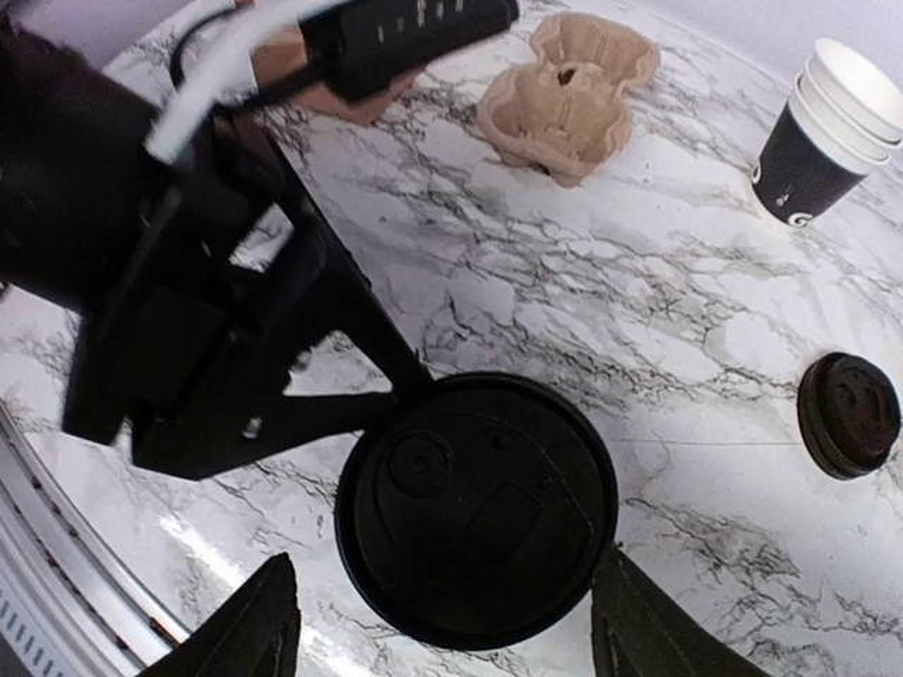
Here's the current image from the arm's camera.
Ignoring sideways offset, the black lid located at (477, 504) is ahead of the fingertips along the tool axis by 3.4 cm.
The horizontal offset in the image from the tool tip to the black lid located at (477, 504) is 0.9 cm right.
